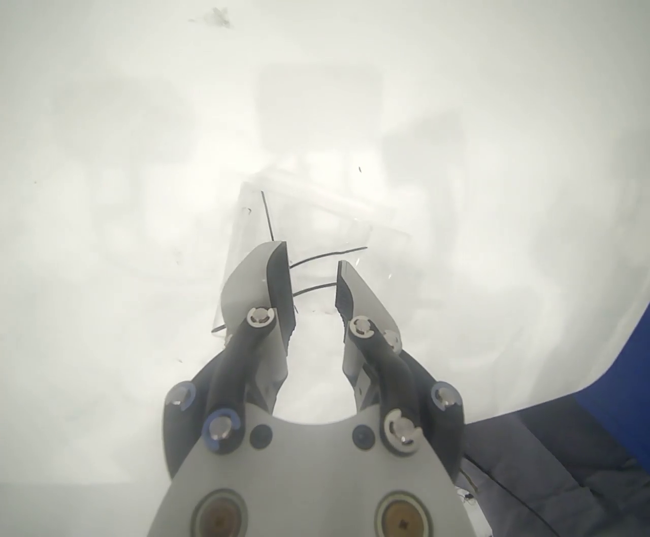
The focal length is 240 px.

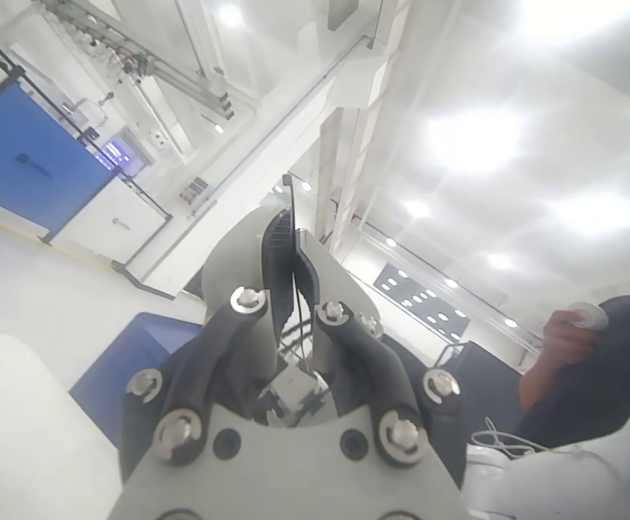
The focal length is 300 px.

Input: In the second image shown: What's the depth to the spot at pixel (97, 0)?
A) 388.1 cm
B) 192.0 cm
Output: A
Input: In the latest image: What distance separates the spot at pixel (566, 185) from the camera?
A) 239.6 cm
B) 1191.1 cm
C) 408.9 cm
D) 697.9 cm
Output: C
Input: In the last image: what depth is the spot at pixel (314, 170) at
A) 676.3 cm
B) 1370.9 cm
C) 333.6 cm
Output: A
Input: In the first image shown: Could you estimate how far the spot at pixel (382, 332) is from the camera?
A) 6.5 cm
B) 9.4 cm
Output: B
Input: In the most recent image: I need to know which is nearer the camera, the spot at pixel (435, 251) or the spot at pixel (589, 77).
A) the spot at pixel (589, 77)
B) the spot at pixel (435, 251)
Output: A
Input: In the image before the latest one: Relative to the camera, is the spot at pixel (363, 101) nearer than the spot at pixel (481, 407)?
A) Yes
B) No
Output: A
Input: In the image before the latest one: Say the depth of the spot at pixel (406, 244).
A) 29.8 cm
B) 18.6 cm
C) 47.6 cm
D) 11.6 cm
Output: B
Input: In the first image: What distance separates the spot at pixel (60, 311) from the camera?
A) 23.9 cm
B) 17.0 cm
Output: B
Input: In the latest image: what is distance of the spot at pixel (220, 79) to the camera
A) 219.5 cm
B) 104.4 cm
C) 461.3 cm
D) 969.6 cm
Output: C
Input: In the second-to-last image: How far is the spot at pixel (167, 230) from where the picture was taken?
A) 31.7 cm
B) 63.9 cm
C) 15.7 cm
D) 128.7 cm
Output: C
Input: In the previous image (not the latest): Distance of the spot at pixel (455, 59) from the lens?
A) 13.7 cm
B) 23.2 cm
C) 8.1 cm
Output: A
